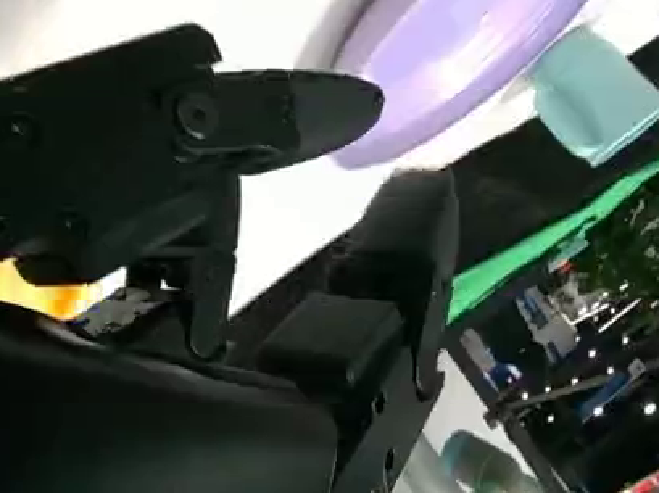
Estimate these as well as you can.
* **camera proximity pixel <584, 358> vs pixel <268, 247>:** pixel <268, 247>
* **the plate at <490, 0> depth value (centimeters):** 35.0
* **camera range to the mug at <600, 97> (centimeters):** 49.0
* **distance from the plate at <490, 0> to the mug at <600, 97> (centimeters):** 18.7
